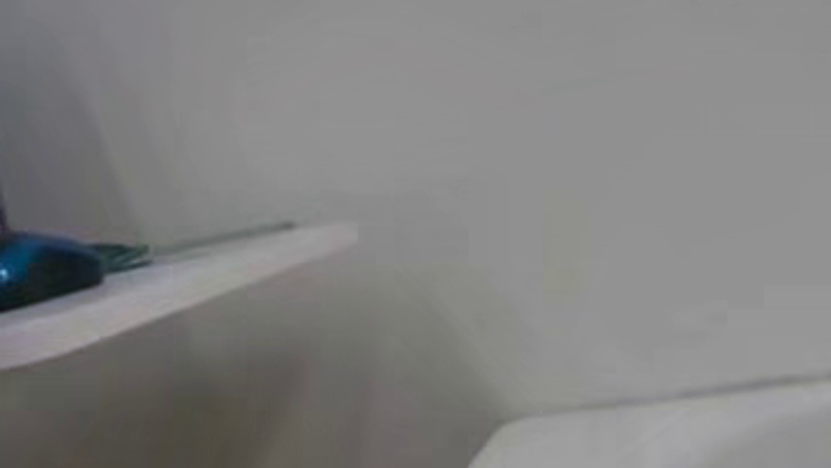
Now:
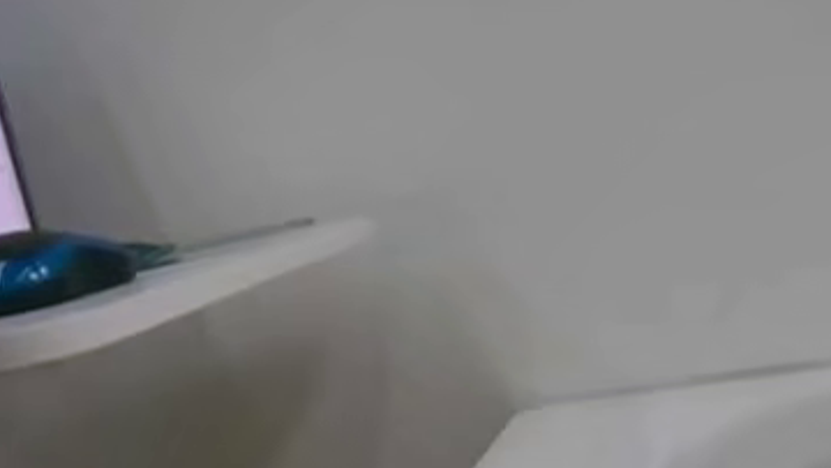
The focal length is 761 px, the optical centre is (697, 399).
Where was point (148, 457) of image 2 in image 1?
[122, 464]
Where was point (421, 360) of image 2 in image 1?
[406, 369]
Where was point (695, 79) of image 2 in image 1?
[691, 87]
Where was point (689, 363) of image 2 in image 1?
[680, 375]
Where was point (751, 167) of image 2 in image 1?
[746, 177]
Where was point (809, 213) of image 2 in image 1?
[804, 224]
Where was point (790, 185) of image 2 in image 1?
[785, 196]
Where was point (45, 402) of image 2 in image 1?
[15, 406]
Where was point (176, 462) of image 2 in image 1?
out of view
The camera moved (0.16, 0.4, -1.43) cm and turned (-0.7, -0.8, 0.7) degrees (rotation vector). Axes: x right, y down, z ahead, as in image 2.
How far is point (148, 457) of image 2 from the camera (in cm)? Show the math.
Same point in image 1: (122, 464)
Lens distortion: small
Without the rotation = (122, 464) rotated by (0.7, 0.8, -0.7) degrees = (140, 461)
Shift in x = 140 - 148 = -8 px, too small to triangulate
Depth by eye ≈ 81.3 cm
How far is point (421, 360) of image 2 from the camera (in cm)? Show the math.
Same point in image 1: (406, 369)
Lens distortion: small
Without the rotation = (406, 369) rotated by (0.7, 0.8, -0.7) degrees = (418, 363)
Shift in x = 418 - 421 = -3 px, too small to triangulate
Depth by eye ≈ 74.9 cm
